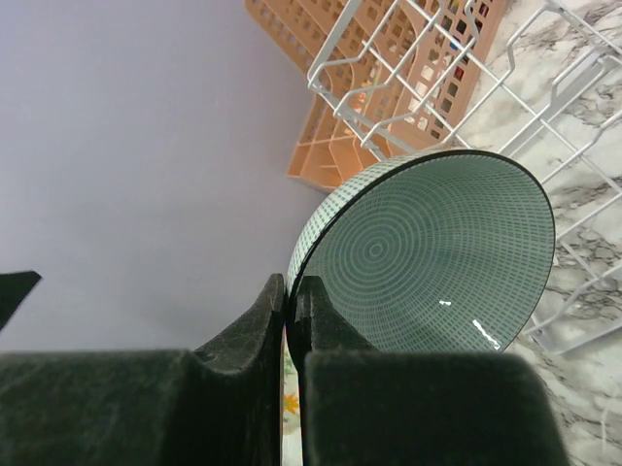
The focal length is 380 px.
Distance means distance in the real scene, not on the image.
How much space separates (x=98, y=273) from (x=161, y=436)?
0.71 m

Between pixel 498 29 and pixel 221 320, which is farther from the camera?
pixel 221 320

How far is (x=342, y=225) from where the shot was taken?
0.15 m

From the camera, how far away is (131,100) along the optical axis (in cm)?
62.4

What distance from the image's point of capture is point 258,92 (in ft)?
2.27

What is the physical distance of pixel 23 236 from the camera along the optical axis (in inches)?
23.65

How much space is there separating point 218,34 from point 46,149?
1.105 ft

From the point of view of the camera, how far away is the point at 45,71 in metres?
0.58

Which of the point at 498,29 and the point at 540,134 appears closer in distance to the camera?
the point at 540,134

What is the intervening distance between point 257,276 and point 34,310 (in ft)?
1.22

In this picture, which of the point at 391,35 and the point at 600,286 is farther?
the point at 391,35

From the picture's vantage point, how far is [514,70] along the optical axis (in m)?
0.41

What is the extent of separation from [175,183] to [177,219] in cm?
6.5

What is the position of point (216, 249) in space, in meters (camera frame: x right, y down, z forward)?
(-0.178, 0.026, 0.707)

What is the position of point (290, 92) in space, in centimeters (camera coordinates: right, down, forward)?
(-4.2, -26.4, 71.0)

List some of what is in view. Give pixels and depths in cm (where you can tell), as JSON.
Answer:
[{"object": "teal bowl", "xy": [437, 256], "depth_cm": 17.8}, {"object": "dish rack", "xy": [437, 79]}]

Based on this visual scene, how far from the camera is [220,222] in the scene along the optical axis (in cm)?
70.2

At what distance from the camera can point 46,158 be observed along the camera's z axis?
1.956ft
